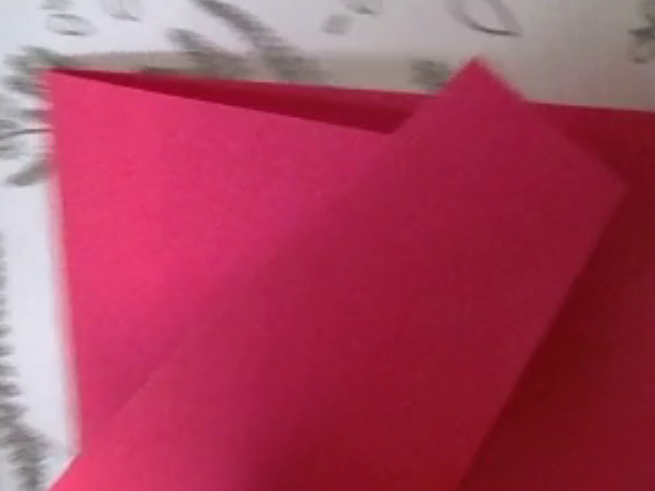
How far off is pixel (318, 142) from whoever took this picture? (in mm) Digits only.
99
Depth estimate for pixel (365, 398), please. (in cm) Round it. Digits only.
9
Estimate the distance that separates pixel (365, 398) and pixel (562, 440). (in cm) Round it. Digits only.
2
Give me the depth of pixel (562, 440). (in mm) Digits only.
90
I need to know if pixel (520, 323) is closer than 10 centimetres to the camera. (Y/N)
Y
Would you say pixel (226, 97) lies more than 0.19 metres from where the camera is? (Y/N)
N
